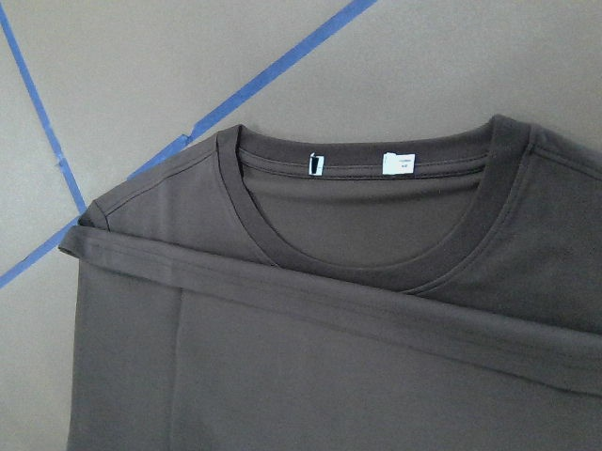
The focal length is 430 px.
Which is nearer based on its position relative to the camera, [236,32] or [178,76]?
[236,32]

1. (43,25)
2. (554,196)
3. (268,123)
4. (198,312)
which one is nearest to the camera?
(554,196)

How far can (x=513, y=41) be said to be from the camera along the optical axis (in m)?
0.24

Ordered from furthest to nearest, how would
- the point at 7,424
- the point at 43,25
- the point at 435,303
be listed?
the point at 7,424
the point at 43,25
the point at 435,303

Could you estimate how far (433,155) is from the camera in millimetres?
260

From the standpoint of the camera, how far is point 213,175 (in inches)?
12.68

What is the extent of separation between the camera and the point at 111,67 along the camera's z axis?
360 millimetres

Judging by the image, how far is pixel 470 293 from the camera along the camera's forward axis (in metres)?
0.26

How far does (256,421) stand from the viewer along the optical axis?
0.31 metres

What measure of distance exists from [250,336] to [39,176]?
0.26 meters

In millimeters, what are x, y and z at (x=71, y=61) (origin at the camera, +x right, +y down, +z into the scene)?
(-202, -142, 379)

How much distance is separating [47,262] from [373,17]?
13.72 inches

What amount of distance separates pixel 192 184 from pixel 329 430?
0.20 metres

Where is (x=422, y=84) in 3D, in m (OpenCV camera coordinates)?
(0.073, -0.085, 0.263)

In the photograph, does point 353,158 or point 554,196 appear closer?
point 554,196

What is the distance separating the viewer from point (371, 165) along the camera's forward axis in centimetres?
27.5

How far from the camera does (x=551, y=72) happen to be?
23.6 centimetres

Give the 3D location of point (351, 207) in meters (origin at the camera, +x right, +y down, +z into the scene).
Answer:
(0.032, -0.011, 0.283)

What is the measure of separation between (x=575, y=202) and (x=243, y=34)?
238 mm

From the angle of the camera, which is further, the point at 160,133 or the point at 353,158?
the point at 160,133

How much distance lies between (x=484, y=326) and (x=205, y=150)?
0.22 metres

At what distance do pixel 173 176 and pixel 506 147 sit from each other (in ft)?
0.77

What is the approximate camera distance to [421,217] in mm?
265
